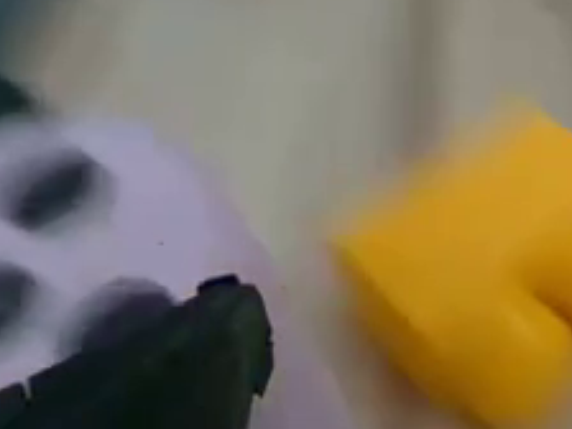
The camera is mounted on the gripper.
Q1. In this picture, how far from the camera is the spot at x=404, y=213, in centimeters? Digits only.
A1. 18.8

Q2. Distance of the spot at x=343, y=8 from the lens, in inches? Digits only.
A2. 11.1

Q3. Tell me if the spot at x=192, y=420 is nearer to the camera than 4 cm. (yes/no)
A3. No.

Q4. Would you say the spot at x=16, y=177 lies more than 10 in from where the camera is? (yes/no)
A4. No.

